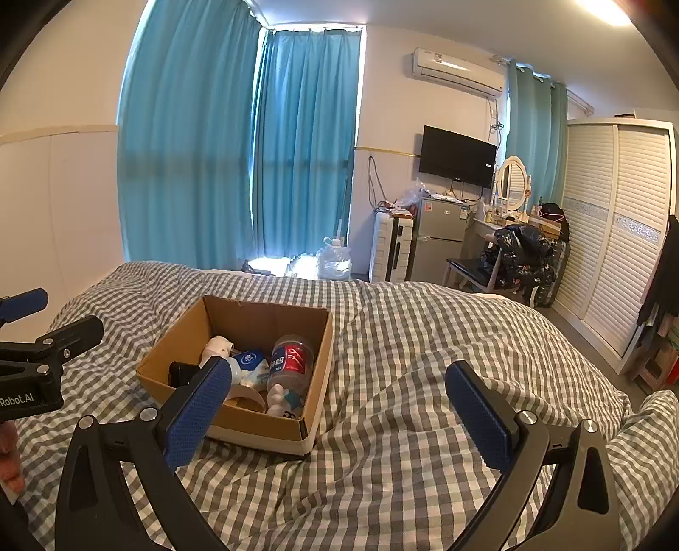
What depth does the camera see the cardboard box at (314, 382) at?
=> approx. 0.26m
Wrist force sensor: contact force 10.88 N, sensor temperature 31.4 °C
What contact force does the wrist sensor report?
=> 10.88 N
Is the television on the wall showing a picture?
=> No, its screen is dark.
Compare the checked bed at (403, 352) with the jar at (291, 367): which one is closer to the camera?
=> the jar
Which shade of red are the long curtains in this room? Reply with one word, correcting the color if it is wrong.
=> Turquoise
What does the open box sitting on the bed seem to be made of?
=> Brown cardboard
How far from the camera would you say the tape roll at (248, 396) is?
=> approx. 0.34m
